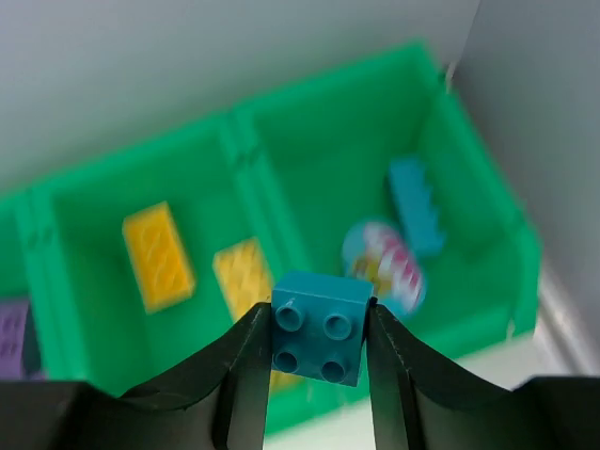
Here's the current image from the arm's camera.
If the purple brick near (10,354) were dragged vertically to the bottom of the photo, would the bottom-left quarter contain it?
Yes
If the purple brick near (10,354) is the target, which direction of camera turn would correct the aim, right or left?
Left
Suppose the blue brick near (318,309) and the purple brick near (10,354) traded spots. Would the blue brick near (318,309) then be nearer the camera than the purple brick near (10,354)?
No
